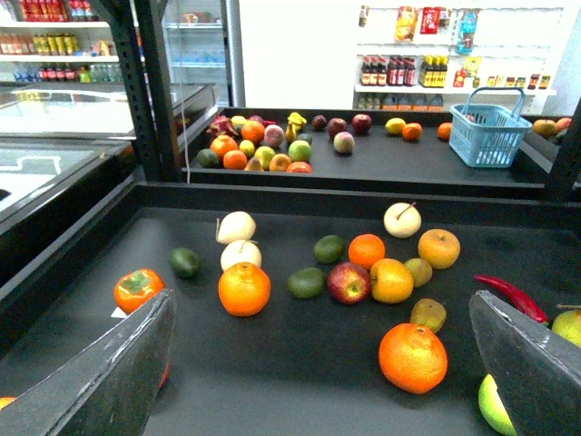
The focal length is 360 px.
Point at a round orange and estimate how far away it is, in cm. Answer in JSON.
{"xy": [414, 357], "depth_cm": 50.4}
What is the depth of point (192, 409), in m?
0.523
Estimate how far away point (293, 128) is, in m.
1.620
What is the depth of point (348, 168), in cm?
134.2
